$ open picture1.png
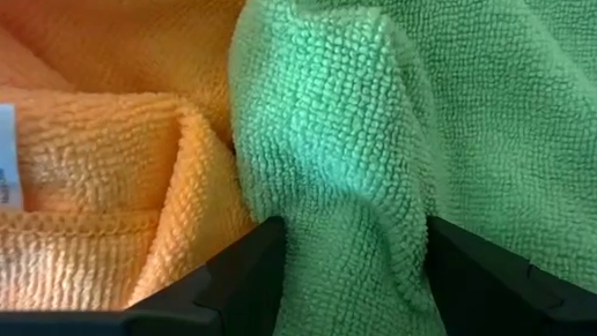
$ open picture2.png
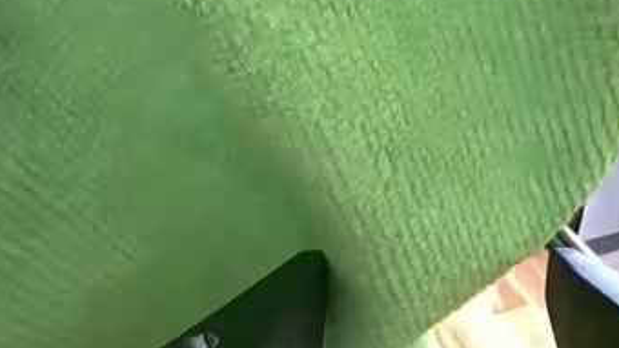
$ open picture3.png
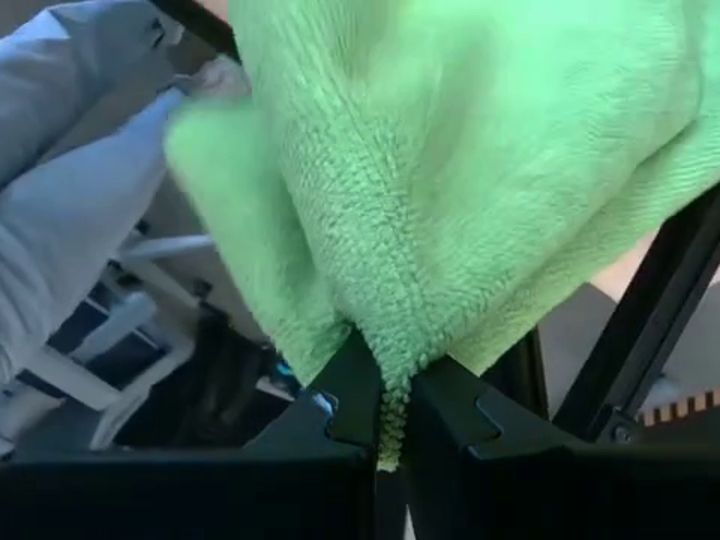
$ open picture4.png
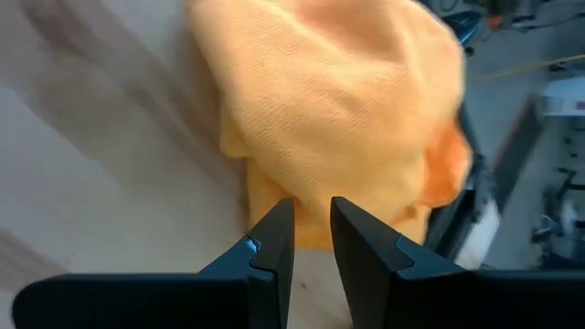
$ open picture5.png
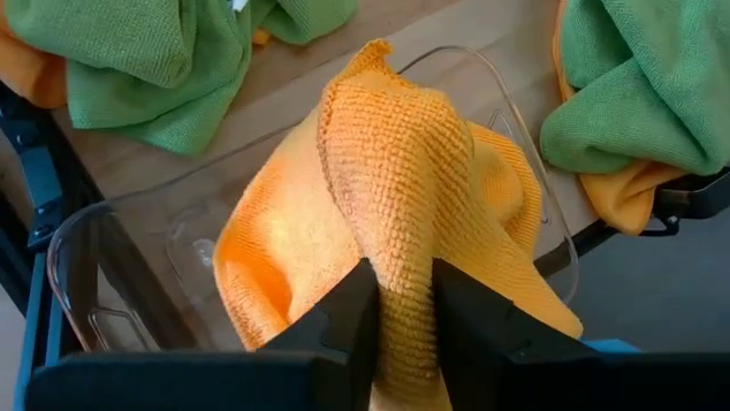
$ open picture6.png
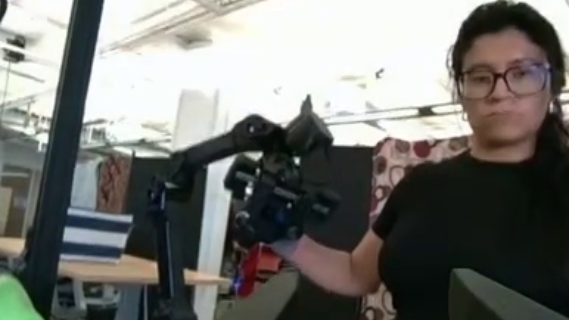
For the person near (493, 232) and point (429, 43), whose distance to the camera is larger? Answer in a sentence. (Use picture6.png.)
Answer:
For the person near (493, 232) versus point (429, 43), the deeper object is point (429, 43).
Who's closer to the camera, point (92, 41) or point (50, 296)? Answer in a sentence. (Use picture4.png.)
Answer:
Of point (92, 41) and point (50, 296), the shallower in depth is point (50, 296).
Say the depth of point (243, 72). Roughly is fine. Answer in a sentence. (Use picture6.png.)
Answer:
The picture puts point (243, 72) at a depth of 5.04 m.
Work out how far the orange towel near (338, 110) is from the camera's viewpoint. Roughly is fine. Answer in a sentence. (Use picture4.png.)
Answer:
The orange towel near (338, 110) appears at a camera distance of 0.15 m.
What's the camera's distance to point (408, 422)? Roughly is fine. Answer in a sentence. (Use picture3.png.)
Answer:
Point (408, 422) lies at roughly 0.09 m from the camera.
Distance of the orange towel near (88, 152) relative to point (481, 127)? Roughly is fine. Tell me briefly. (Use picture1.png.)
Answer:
Straight-line distance, point (481, 127) to the orange towel near (88, 152): 0.11 m.
